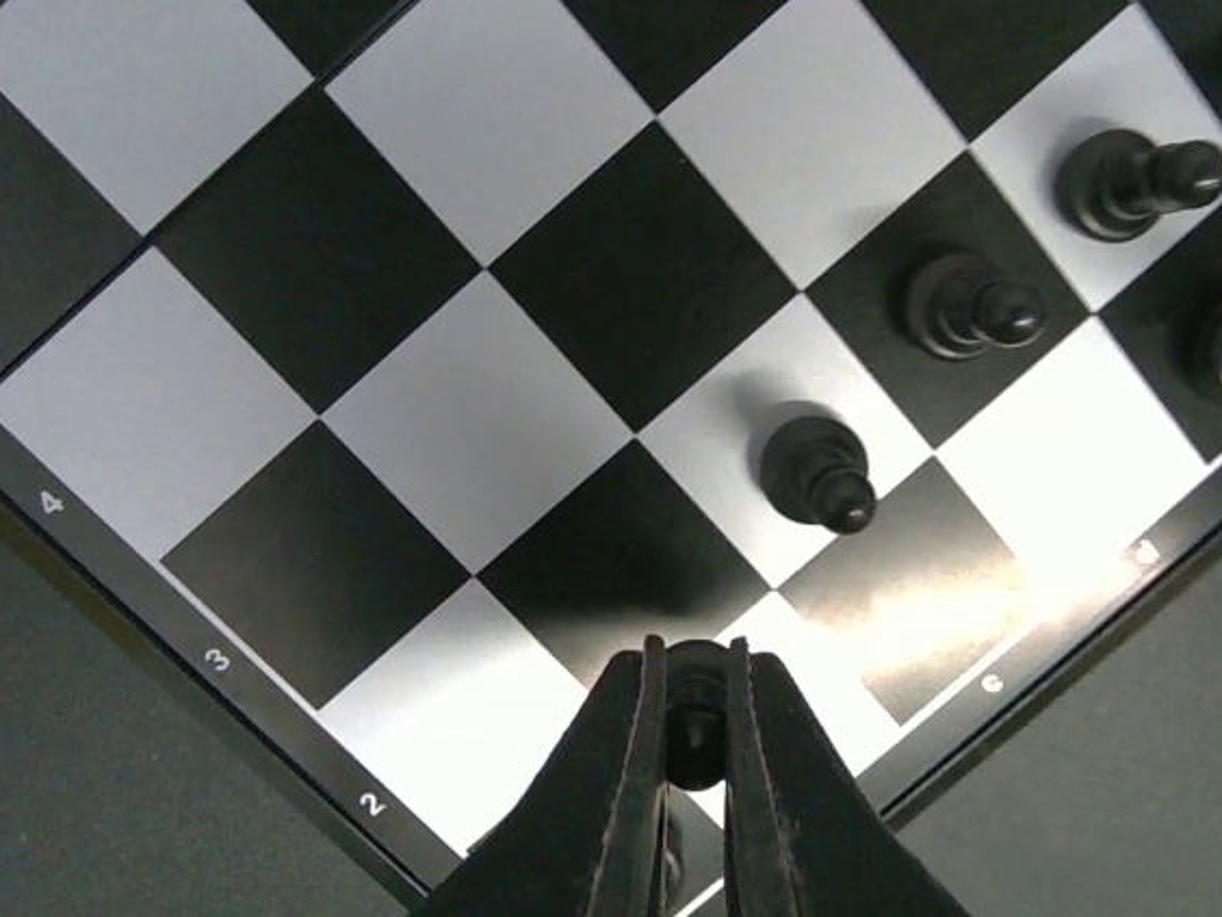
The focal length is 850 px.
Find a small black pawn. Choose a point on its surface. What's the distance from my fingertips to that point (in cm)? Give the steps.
Where the fingertips would meet: at (699, 696), depth ≈ 9.6 cm
Small black pawn: at (1121, 181), depth ≈ 11.3 cm
Ahead = object depth - fingertip depth = 11.3 - 9.6 = 1.7 cm
Right of the fingertips ≈ 5.7 cm
Down from the fingertips ≈ -6.3 cm
Total distance = √(ahead² + right² + down²) = √(1.7² + 5.7² + (-6.3)²) = 8.7 cm
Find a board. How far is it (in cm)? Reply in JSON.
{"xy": [447, 213], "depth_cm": 11.6}
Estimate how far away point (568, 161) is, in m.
0.12
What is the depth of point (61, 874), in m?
0.14
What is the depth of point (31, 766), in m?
0.14
